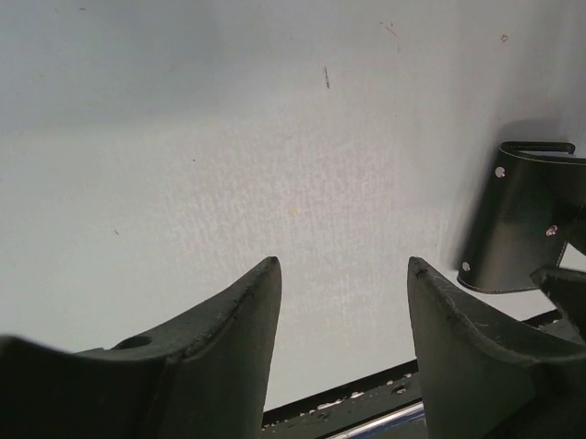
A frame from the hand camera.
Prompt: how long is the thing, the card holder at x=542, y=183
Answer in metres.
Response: 0.11

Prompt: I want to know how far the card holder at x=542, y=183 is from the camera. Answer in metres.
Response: 0.25

